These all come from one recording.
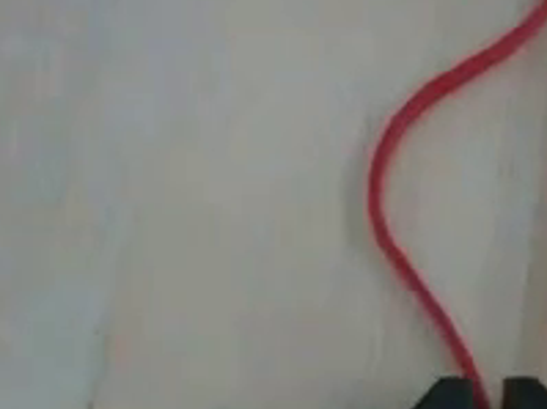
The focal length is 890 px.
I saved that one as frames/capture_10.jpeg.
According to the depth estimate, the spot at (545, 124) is one hundred seven millimetres from the camera.
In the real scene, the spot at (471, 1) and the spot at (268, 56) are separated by twenty-seven millimetres, point to point.
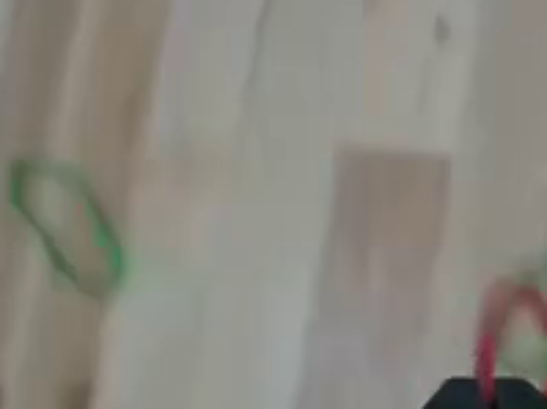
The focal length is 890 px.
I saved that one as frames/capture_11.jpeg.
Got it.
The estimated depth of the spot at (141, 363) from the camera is three hundred sixty-six millimetres.
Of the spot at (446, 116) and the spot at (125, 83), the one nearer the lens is the spot at (446, 116).
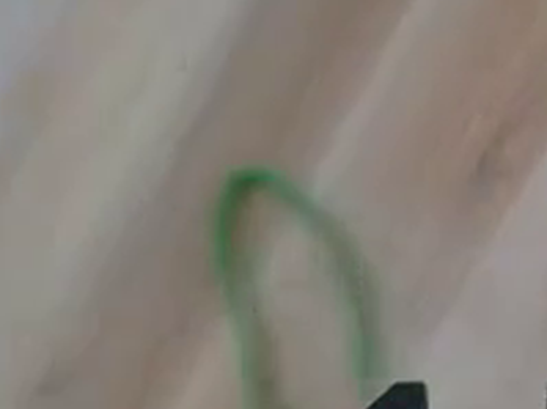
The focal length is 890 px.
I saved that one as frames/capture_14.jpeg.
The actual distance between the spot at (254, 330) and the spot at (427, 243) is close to forty-six millimetres.
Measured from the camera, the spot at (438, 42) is two hundred five millimetres away.
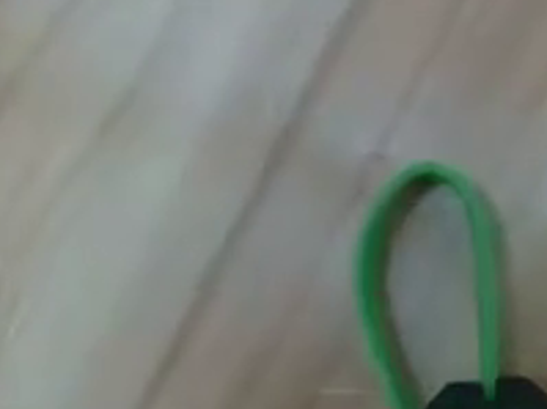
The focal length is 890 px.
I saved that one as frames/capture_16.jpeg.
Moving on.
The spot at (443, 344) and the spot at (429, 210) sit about sixteen millimetres from each other.
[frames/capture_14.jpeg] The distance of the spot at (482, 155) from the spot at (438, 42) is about twenty-nine millimetres.
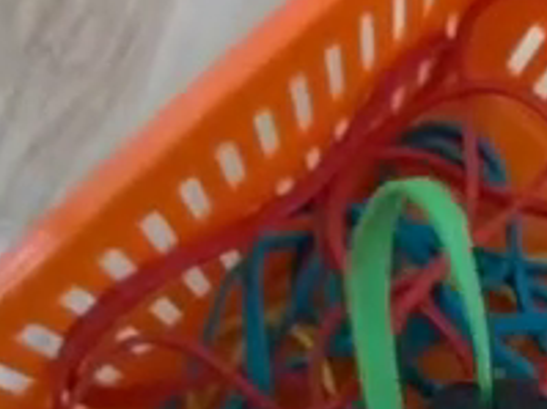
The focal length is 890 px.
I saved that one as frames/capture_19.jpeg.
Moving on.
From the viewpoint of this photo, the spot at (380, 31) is one hundred thirty-five millimetres away.
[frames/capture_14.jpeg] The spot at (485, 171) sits one hundred ninety-four millimetres from the camera.
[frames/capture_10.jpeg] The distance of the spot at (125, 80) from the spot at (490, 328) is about fifty-four millimetres.
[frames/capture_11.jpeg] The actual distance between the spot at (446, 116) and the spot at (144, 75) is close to one hundred thirty-four millimetres.
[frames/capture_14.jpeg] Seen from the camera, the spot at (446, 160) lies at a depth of one hundred ninety-nine millimetres.
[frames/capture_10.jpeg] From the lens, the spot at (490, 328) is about ninety-nine millimetres away.
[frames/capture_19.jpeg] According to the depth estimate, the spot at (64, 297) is one hundred twenty-three millimetres from the camera.
